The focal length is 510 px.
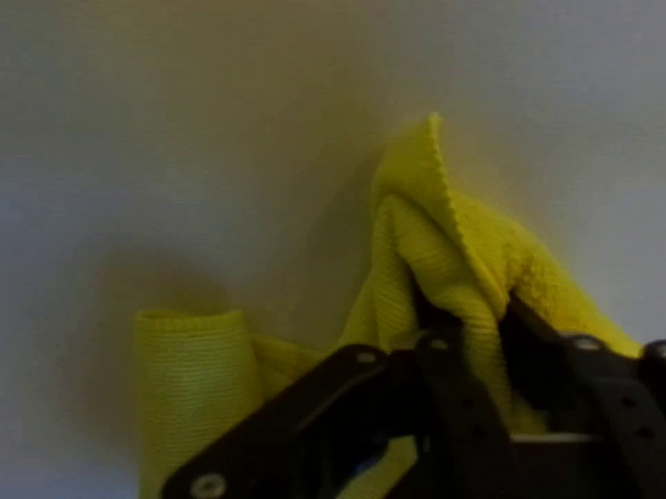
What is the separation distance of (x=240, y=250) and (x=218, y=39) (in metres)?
0.066

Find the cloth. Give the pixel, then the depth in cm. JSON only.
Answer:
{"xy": [411, 229], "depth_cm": 15.1}

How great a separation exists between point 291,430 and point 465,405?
0.108 ft

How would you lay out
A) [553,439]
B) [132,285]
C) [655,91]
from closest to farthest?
[553,439]
[655,91]
[132,285]

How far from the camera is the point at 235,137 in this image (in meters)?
0.159

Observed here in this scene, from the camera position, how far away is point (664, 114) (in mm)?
155

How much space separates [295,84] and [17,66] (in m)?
0.077

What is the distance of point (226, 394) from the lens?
169 millimetres

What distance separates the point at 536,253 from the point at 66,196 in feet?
0.486

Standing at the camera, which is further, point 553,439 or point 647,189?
point 647,189

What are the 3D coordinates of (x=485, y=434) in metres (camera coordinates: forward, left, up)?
(0.086, -0.026, -0.032)

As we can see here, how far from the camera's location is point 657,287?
182mm

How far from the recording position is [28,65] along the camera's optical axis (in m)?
0.152

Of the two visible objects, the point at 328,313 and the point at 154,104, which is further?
the point at 328,313

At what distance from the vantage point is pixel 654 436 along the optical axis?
82 mm

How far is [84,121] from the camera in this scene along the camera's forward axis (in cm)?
15.8

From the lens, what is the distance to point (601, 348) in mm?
122

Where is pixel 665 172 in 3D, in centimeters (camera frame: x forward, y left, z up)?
(16.3, -11.3, 2.6)
